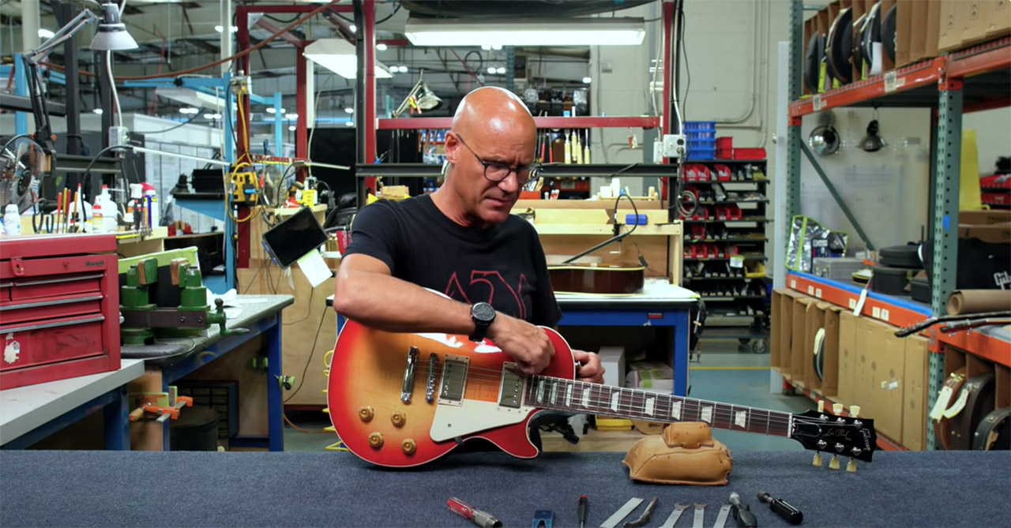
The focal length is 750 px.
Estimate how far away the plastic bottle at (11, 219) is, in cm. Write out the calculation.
Edges: (12, 203), (11, 235)
Physical size ≈ 10.4 cm
Size in pixels = √((12 - 11)² + (235 - 203)²) = 32 px
Distance from the camera = focal length · physical size / size in pixels = 750 · 10.4 / 32 = 243.8 cm
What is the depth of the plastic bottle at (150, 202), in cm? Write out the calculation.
Edges: (148, 182), (154, 228)
Physical size ≈ 22.7 cm
Size in pixels = √((154 - 148)² + (228 - 182)²) = 46 px
Distance from the camera = focal length · physical size / size in pixels = 750 · 22.7 / 46 = 370.1 cm
